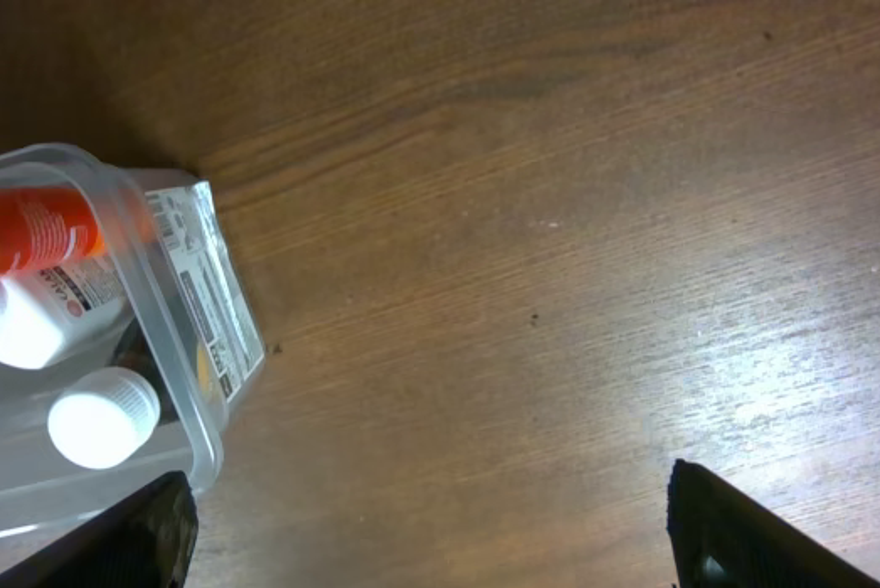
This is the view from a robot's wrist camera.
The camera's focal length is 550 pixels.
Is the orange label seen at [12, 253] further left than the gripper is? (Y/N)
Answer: Y
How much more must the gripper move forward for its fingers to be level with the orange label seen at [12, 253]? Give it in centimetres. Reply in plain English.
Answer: The fingertips would draw level with the orange label seen at [12, 253] after a forward move of 7.5 cm.
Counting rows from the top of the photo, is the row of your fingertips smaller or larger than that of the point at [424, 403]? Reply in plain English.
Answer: The row number is larger for the fingertips.
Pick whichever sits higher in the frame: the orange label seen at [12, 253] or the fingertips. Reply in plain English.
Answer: In the frame, the orange label seen at [12, 253] appears higher than the fingertips.
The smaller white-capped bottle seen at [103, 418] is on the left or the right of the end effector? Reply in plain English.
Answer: In the photo, the smaller white-capped bottle seen at [103, 418] is found to the left of the gripper.
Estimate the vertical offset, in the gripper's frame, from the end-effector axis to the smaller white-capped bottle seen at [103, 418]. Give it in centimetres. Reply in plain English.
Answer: The up/down move of the end effector in its own frame that lines it up with the smaller white-capped bottle seen at [103, 418] is 3.7 cm down.
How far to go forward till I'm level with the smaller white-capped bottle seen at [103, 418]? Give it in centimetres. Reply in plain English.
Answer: The gripper's remaining advance to be level with the smaller white-capped bottle seen at [103, 418] is 7.2 cm.
